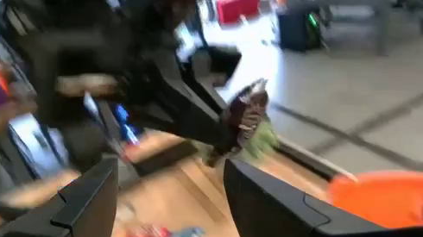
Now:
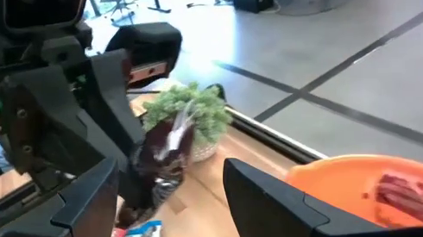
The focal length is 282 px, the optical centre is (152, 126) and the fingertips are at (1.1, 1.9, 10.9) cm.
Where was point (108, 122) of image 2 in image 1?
[203, 95]
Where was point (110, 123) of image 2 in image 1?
[204, 96]
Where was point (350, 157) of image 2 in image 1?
[393, 172]
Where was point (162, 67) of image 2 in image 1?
[223, 78]
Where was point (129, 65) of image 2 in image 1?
[209, 67]
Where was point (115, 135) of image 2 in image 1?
[209, 103]
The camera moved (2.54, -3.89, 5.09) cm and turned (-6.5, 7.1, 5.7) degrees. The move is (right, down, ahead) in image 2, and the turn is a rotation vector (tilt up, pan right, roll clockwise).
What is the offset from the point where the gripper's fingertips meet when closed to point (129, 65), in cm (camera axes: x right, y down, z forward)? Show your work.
Match in image 1: (209, 67)
Lens distortion: small
Without the rotation = (209, 67) rotated by (6.5, -7.1, -5.7) degrees = (167, 30)
Disparity in x = 167 − 129 = 38 px
Pixels from centre = 167 − 152 = 15 px
Depth = (focal length × move right − pixels from centre × move ahead) ÷ disparity = (282 × 2.54 − 15 × 5.09) ÷ 38 = (716.28 − 76.35) ÷ 38 = 639.93 ÷ 38 = 16.8 cm
Right of the camera = (x − centre x) × depth ÷ focal length = (129 − 152) × 16.8 ÷ 282 = -1.4 cm
Down from the camera = (y − centre y) × depth ÷ focal length = (65 − 126) × 16.8 ÷ 282 = -3.6 cm
From the fingertips = (right, down, depth) − fingertips = (-1.4, -3.6, 16.8) − (1.1, 1.9, 10.9) = (-2.5, -5.5, 5.9) cm
Would the fingertips close on that exact spot? no
